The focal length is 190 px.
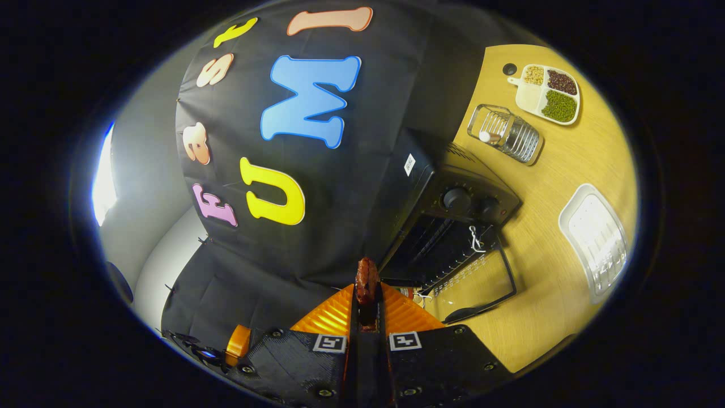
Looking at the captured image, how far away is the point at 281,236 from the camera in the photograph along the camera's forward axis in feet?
2.520

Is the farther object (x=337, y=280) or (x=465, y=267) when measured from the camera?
(x=337, y=280)

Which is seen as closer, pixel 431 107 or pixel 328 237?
pixel 431 107

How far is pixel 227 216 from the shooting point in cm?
73.4

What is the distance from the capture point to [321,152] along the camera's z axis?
1.781ft

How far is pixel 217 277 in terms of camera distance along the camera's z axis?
0.846 meters

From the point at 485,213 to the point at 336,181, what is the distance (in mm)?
482

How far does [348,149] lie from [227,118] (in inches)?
20.36

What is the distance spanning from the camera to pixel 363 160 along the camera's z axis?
21.60 inches

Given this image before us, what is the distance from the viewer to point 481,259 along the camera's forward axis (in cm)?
30.3

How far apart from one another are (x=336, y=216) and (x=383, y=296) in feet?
1.958

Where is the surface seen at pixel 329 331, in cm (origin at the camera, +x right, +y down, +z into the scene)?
(-1.7, 7.0, 6.9)

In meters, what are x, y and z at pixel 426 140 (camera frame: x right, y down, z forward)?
(0.115, -0.139, 0.296)

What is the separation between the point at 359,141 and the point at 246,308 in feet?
4.517

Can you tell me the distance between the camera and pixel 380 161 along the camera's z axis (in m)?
0.544

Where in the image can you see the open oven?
(453, 221)

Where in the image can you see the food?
[366,280]

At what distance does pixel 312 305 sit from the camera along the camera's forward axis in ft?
2.757

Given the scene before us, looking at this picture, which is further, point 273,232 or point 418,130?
point 273,232
